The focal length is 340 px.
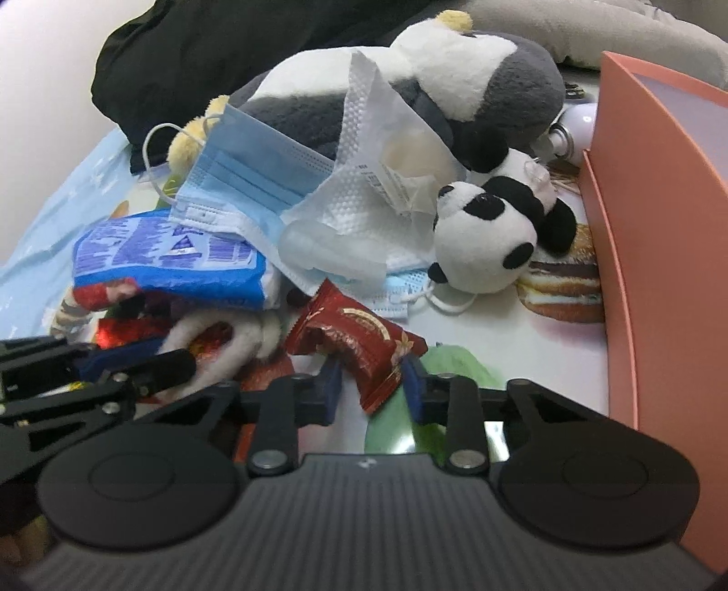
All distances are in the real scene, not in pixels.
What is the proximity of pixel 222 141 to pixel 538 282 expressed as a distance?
211mm

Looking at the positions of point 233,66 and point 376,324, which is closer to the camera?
point 376,324

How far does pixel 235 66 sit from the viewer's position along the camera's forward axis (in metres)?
0.324

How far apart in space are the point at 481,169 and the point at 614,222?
3.60 inches

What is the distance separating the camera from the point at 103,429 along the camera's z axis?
8.1 centimetres

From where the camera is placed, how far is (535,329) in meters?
0.175

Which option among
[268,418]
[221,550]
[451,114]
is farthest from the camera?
[451,114]

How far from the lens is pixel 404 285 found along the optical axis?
0.202 metres

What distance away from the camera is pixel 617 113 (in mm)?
146

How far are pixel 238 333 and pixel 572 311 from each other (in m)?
0.197

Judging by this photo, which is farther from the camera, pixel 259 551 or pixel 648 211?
pixel 648 211

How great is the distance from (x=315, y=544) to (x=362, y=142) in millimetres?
195

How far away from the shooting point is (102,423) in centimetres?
8.1

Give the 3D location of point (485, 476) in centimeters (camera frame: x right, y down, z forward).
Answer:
(2.2, 3.7, 5.3)

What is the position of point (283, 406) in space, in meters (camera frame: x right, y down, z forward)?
(-0.022, 0.031, 0.079)

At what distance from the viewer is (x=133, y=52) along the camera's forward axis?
325 mm

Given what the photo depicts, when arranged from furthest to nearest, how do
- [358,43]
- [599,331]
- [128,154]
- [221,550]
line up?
[128,154] > [358,43] > [599,331] > [221,550]

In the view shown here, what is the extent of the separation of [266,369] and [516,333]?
14.6 centimetres

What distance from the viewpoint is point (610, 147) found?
16.4cm

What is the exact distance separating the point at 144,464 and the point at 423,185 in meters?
0.183

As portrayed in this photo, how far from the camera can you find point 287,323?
207 mm

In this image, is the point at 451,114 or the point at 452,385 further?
the point at 451,114

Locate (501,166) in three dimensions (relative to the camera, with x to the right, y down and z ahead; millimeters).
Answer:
(78, -69, 183)
